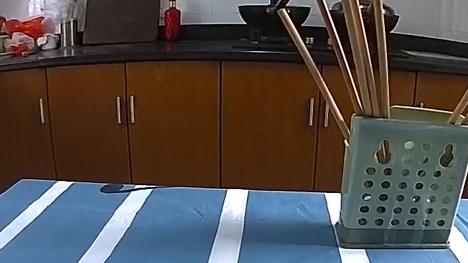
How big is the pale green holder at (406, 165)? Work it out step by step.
Physical size ~ 15.3 cm
Opposite edges: (397, 247), (416, 108)
Size in pixels = sqrt((416 - 397)**2 + (247 - 108)**2) = 140 px
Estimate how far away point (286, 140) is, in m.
1.566
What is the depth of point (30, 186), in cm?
51.9
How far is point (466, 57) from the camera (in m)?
1.984
